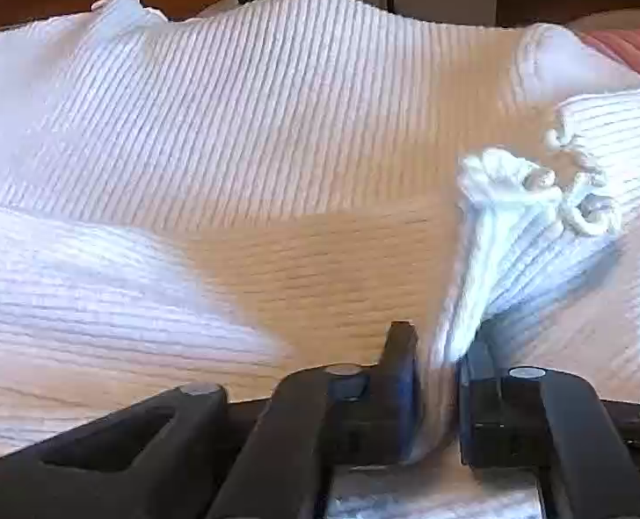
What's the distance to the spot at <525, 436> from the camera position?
9.1 centimeters
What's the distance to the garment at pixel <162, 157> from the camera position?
23.0 centimeters
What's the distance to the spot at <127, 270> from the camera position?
17.4 centimeters
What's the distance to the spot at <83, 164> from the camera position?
23.2 centimeters
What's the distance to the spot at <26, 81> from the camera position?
27.4 centimeters
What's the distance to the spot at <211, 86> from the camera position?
25.3 centimeters
